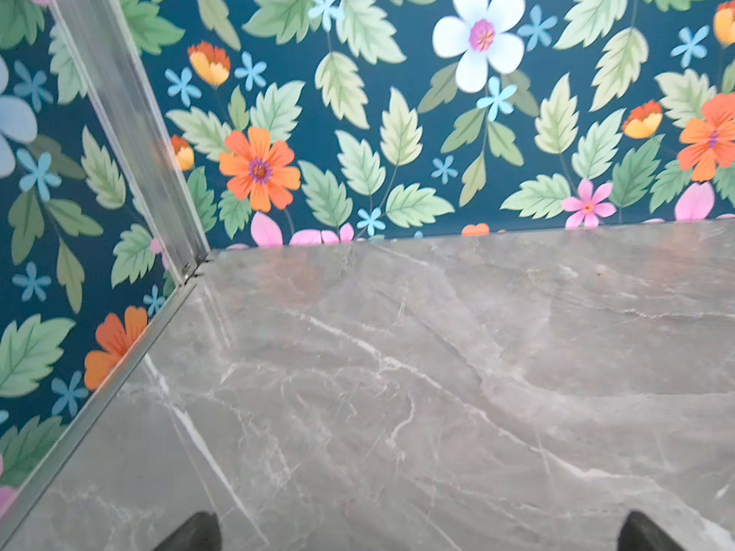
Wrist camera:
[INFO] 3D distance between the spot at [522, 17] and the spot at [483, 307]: 10 in
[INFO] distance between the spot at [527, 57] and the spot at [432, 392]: 13 in
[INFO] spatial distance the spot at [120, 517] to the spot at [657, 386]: 13 in
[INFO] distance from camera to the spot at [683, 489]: 8 in
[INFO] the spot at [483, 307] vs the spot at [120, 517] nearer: the spot at [120, 517]
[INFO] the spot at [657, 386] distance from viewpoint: 10 in
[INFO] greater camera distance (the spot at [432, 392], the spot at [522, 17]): the spot at [522, 17]
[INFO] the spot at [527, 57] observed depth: 16 in
